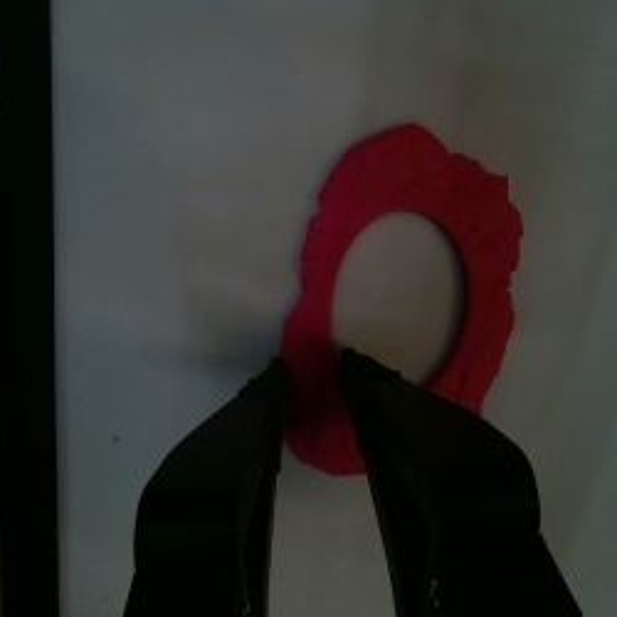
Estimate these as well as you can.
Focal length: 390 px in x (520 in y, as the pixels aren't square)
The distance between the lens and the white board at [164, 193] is 130 mm.
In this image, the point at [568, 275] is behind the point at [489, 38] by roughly 20 mm.
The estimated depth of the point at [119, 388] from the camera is 143 mm.
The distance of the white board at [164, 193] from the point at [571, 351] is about 166 mm.
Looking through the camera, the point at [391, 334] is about 149 mm away.
